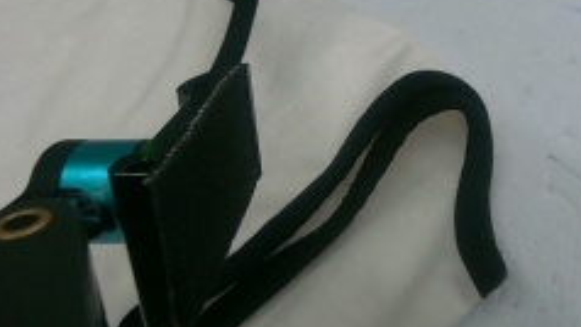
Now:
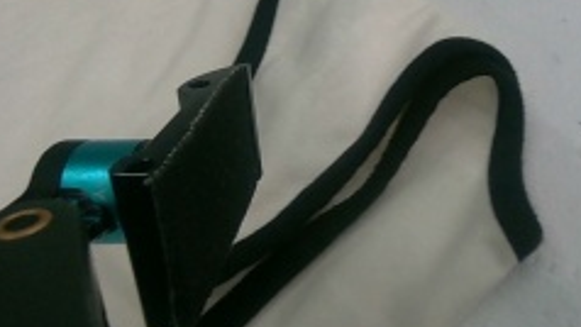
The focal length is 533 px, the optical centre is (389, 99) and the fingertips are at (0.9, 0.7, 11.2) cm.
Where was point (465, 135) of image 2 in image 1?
[433, 169]
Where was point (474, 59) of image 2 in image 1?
[444, 93]
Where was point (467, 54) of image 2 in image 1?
[437, 88]
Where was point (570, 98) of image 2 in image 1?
[540, 131]
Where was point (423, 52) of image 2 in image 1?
[394, 84]
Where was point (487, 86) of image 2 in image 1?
[455, 120]
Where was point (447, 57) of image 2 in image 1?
[418, 90]
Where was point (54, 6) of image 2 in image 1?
[34, 30]
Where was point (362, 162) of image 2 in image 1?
[330, 193]
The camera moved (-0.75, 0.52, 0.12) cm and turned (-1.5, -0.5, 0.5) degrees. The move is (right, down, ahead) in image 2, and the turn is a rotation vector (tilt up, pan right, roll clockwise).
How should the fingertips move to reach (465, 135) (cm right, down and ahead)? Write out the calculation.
Match in image 1: (433, 169)
Lens distortion: small
With the camera's turn undone = (433, 169) rotated by (1.5, 0.5, -0.5) degrees = (438, 154)
Shift in x = 438 − 465 = -27 px
Pixels from centre = 438 − 389 = 49 px
Depth = (focal length × move right − pixels from centre × move ahead) / shift = (533 × (-0.75) − 49 × 0.12) / (-27) = (-399.75 − 5.88) / (-27) = -405.63 / (-27) = 15.0 cm
Right of the camera = (x − centre x) × depth / focal length = (465 − 389) × 15.0 / 533 = 2.1 cm
Down from the camera = (y − centre y) × depth / focal length = (135 − 99) × 15.0 / 533 = 1.0 cm
Offset = (right, down, depth) − fingertips = (2.1, 1.0, 15.0) − (0.9, 0.7, 11.2) = (1.2, 0.3, 3.8) cm
If I closed now, would that point be between the fingertips? no
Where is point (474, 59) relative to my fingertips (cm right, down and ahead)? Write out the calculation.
Match in image 1: (444, 93)
Lens distortion: small
With the camera's turn undone = (444, 93) rotated by (1.5, 0.5, -0.5) degrees = (449, 79)
Shift in x = 449 − 474 = -25 px
Pixels from centre = 449 − 389 = 60 px
Depth = (focal length × move right − pixels from centre × move ahead) / shift = (533 × (-0.75) − 60 × 0.12) / (-25) = (-399.75 − 7.2) / (-25) = -406.95 / (-25) = 16.3 cm
Right of the camera = (x − centre x) × depth / focal length = (474 − 389) × 16.3 / 533 = 2.6 cm
Down from the camera = (y − centre y) × depth / focal length = (59 − 99) × 16.3 / 533 = -1.2 cm
Offset = (right, down, depth) − fingertips = (2.6, -1.2, 16.3) − (0.9, 0.7, 11.2) = (1.7, -1.9, 5.1) cm
If I closed now, would that point be between the fingertips? no
